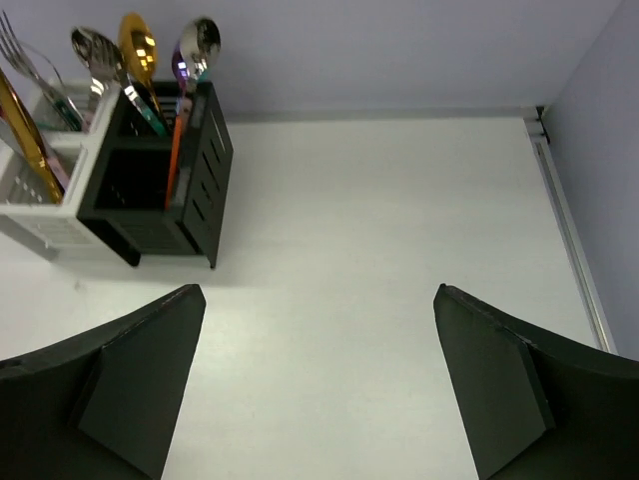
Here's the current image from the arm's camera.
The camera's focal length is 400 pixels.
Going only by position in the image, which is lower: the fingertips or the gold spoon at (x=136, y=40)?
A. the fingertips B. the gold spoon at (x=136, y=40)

A.

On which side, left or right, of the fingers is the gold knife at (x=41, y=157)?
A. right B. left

B.

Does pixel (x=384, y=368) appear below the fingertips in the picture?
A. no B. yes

B.

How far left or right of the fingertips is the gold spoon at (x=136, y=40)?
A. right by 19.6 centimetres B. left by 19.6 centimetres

B.

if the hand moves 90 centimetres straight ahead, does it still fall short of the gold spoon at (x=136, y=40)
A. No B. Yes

A.

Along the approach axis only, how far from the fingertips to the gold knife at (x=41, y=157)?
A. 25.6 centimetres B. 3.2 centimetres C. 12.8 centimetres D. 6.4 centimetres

A.

